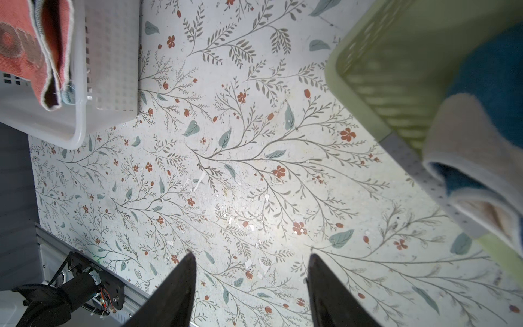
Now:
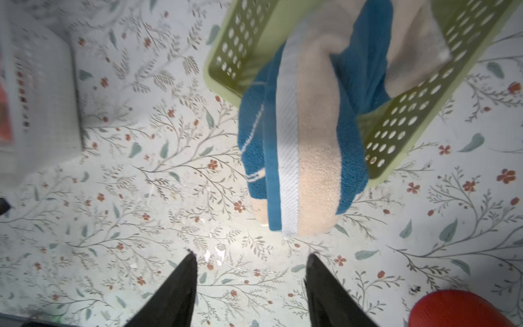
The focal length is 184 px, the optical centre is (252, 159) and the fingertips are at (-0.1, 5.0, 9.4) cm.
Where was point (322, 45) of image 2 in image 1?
out of view
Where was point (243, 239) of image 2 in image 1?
[294, 263]
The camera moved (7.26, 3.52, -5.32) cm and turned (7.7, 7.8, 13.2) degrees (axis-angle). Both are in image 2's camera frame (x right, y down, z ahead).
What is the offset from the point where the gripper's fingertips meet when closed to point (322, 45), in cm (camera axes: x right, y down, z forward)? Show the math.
In image 1: out of view, so can't triangulate
Estimated depth ≈ 14.1 cm
Right of the camera ≈ 5.4 cm
Down from the camera ≈ -8.2 cm
Offset = (right, down, depth) - fingertips = (5.4, -8.2, 14.1) - (-0.1, 5.0, 9.4) = (5.5, -13.2, 4.7) cm
Would closing now pinch that exact spot? no
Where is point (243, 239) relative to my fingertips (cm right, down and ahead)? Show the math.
In image 1: (294, 263)
Lens distortion: small
Without the rotation = (294, 263) rotated by (-7.7, -7.8, -13.2) degrees = (297, 284)
Parallax in x = 297 - 243 = 54 px
Pixels from centre = 297 - 252 = 45 px
Depth = (focal length * move right - pixels from centre * move ahead) / parallax = (184 * 7.26 - 45 * (-5.32)) / 54 = (1335.84 - (-239.4)) / 54 = 1575.24 / 54 = 29.2 cm
Right of the camera ≈ -1.4 cm
Down from the camera ≈ 11.9 cm
Offset = (right, down, depth) - fingertips = (-1.4, 11.9, 29.2) - (-0.1, 5.0, 9.4) = (-1.3, 6.9, 19.8) cm
Would closing now pinch that exact spot? no
